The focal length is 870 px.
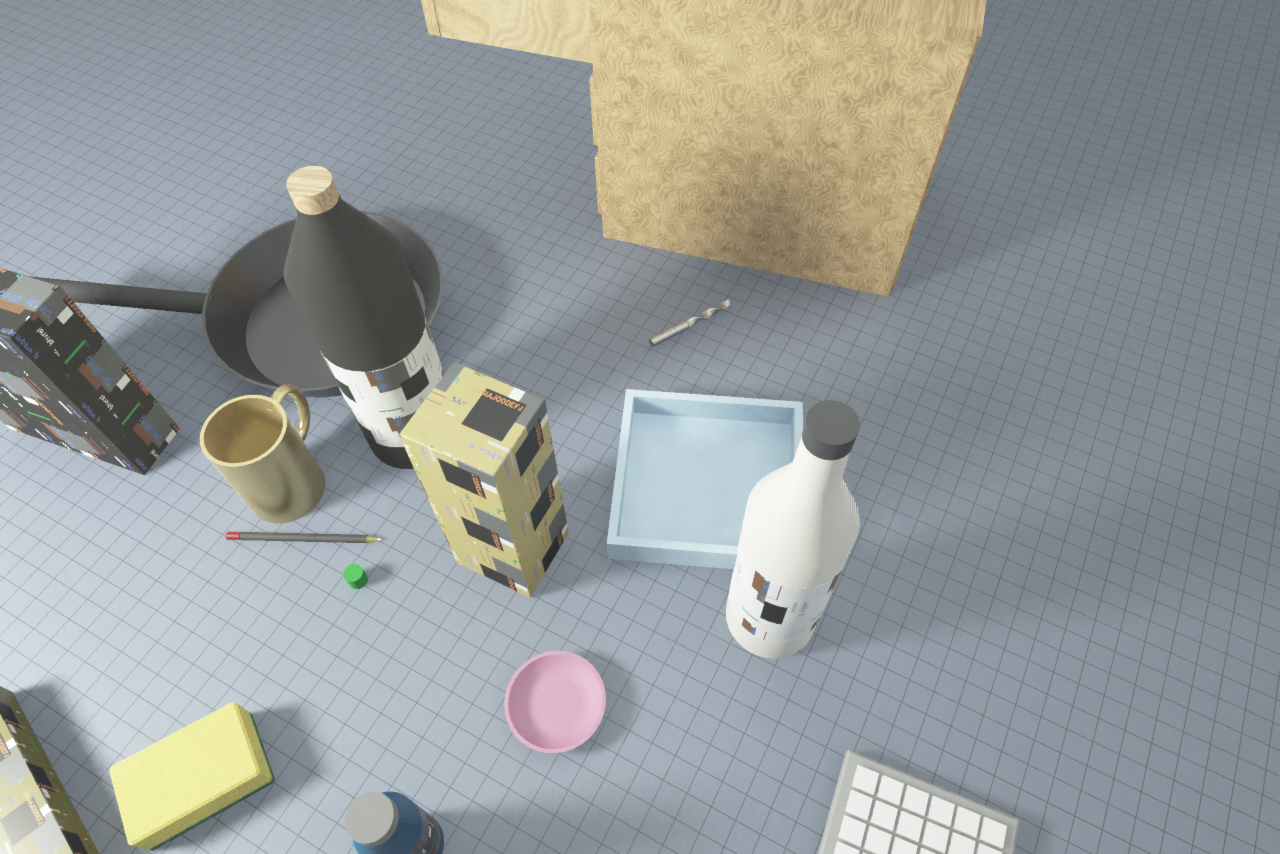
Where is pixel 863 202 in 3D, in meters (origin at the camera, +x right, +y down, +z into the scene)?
(0.215, -0.216, 0.842)

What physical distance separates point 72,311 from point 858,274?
2.365 feet

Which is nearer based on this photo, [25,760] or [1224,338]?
[25,760]

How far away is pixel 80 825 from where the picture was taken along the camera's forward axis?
0.654 m

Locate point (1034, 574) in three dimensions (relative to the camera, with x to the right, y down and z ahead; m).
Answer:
(0.344, 0.129, 0.762)

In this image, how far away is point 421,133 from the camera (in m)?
1.085

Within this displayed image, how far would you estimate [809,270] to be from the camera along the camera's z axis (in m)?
0.937

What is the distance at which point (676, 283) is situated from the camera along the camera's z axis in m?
0.948

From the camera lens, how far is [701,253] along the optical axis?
3.159 feet

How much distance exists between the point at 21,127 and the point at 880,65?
41.24 inches

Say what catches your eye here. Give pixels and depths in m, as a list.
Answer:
- sponge (190, 777): 0.646 m
- mug (275, 473): 0.736 m

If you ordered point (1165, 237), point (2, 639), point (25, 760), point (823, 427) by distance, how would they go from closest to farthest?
point (823, 427) → point (25, 760) → point (2, 639) → point (1165, 237)

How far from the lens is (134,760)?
65.3cm

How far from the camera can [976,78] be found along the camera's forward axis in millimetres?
1133

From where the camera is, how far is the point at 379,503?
80.6 centimetres

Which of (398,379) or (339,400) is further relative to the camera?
(339,400)

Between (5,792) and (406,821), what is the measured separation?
0.318m

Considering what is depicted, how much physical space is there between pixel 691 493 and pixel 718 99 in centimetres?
35.9
